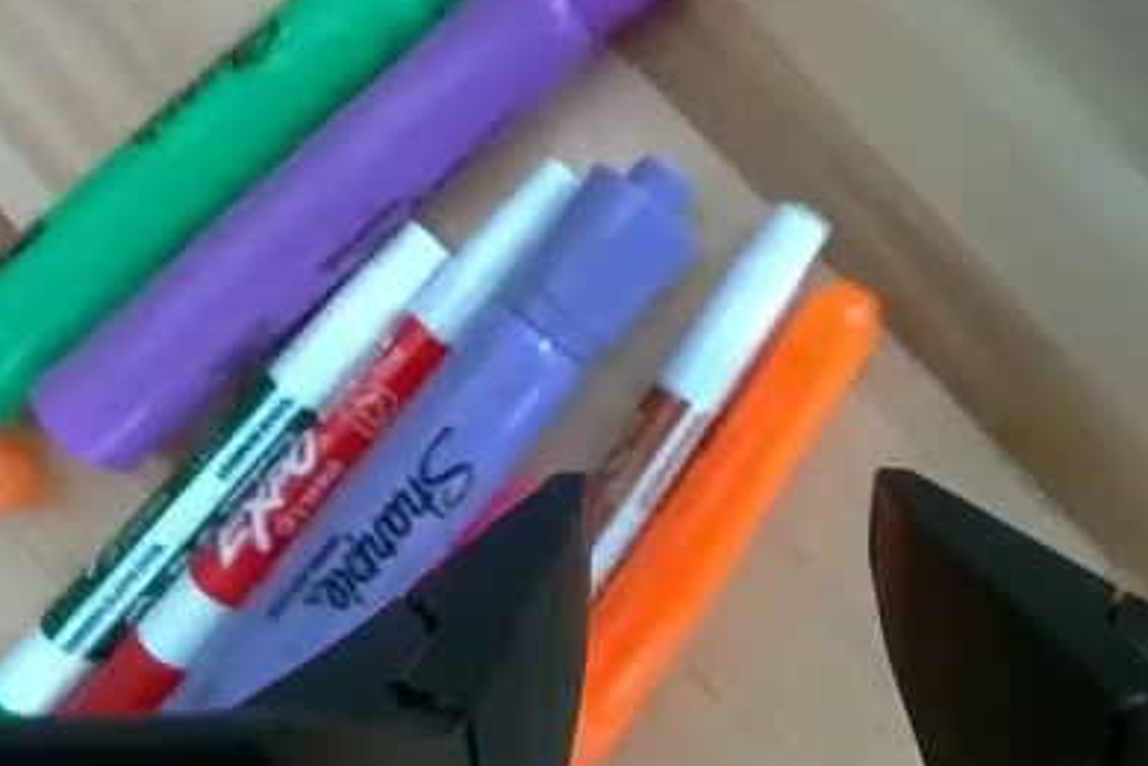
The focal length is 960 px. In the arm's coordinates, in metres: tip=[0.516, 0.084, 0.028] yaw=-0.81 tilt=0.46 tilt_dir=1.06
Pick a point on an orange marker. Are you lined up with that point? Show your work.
Orange marker: at (704, 522)
Going straight down, the gripper lands at: (756, 487)
Gap right in the image ≈ -0.008 m
Gap up in the image ≈ -0.005 m
Image right, in the arm's axes = (cos(yaw), sin(yaw)) = (cos(-0.81), sin(-0.81)) = (0.689, -0.724)
Image up, in the arm's axes = (-sin(yaw), cos(yaw)) = (0.724, 0.689)
Move = gap right · image right + gap up · image up = -0.008 · (0.689, -0.724) + (-0.005) · (0.724, 0.689) = (-0.009, 0.002) m
New position = tip + move = (0.516, 0.084) + (-0.009, 0.002) = (0.507, 0.086) m
Length of the move = √((-0.009)² + 0.002²) = 0.009 m
Lined up (within 0.02 m)? 0.009 < 0.02, so yes
